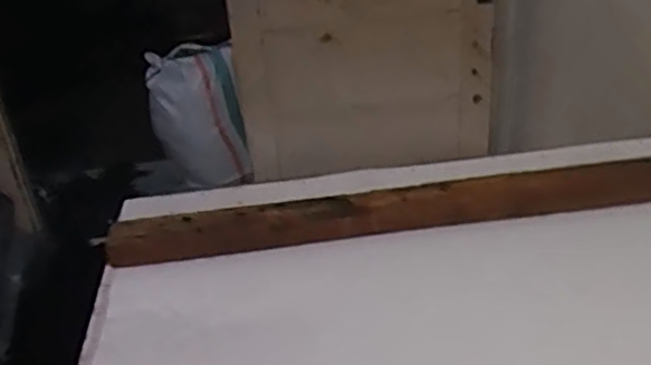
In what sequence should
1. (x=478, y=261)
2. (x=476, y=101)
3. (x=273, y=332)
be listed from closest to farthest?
(x=273, y=332) < (x=478, y=261) < (x=476, y=101)

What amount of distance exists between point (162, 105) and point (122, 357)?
1.86 metres

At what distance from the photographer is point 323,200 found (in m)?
1.06

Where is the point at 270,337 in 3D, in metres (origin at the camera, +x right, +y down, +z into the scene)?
(-0.068, 0.194, 0.863)

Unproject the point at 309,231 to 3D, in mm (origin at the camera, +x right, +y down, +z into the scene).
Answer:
(-24, 74, 1043)

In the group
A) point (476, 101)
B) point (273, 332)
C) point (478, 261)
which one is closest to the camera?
point (273, 332)

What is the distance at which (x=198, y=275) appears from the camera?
3.270ft

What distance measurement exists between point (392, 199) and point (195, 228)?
29.8 centimetres

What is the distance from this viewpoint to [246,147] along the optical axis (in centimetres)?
264.2

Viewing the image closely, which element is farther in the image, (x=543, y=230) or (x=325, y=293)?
(x=543, y=230)

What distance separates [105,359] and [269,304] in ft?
0.72

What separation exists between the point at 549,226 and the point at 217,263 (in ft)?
1.61

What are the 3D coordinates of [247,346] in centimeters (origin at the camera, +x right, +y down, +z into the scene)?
(-9.7, 20.3, 85.3)

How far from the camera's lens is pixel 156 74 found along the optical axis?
280.7 centimetres

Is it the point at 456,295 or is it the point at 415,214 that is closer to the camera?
the point at 456,295

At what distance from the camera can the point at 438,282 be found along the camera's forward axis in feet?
3.08

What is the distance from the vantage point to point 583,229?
1.02 m

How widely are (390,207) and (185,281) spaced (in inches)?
12.70

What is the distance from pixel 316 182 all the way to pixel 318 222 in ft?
1.19

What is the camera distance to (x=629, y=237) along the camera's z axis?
0.99 meters

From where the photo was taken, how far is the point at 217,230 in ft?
3.35

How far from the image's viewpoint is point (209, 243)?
3.348ft
